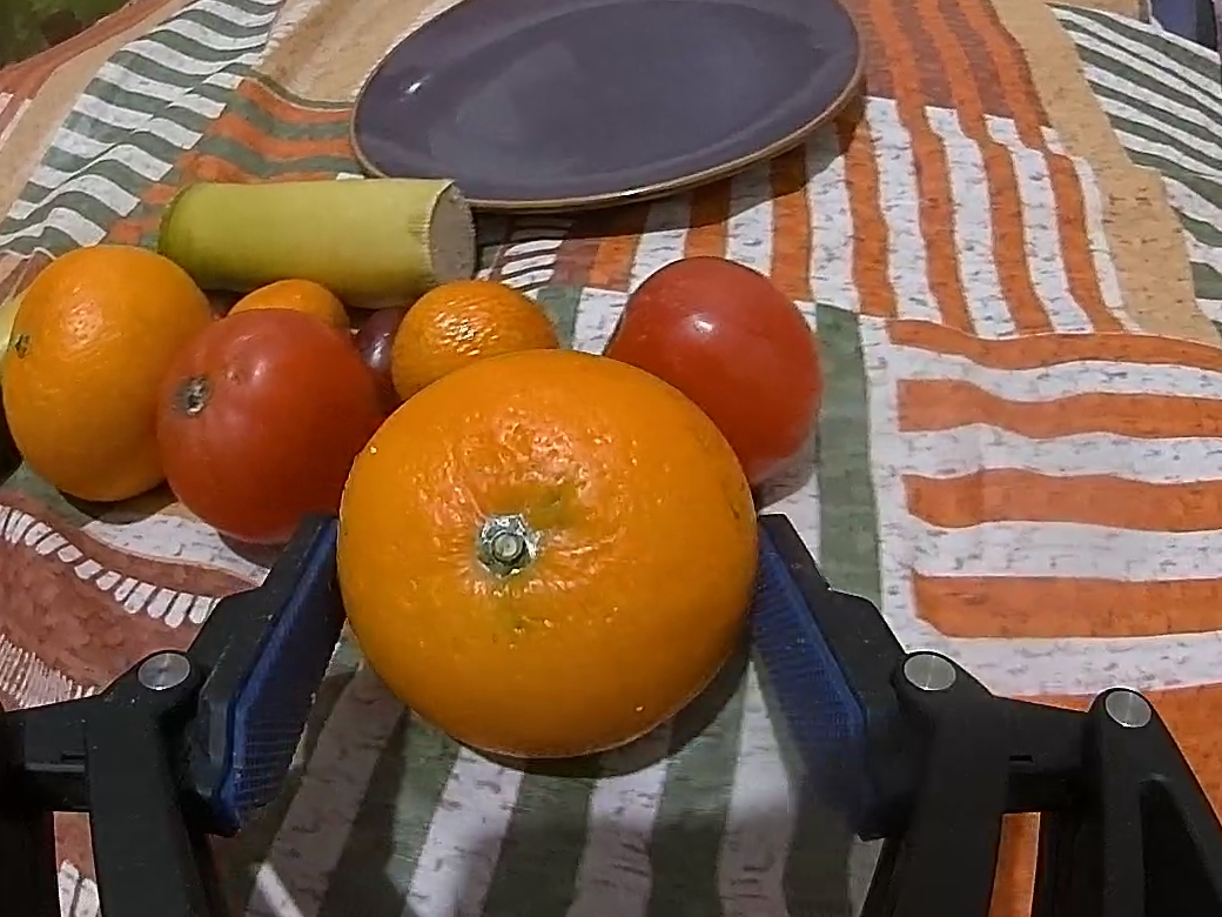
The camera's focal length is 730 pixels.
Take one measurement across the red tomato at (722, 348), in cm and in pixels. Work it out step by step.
Real size ≈ 4.4 cm
Edge pixels: (645, 279), (813, 429)
Apparent size = sqrt((813 - 645)^2 + (429 - 279)^2) = 225 px
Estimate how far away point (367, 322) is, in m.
0.180
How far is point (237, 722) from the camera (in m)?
0.067
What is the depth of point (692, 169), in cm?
19.3
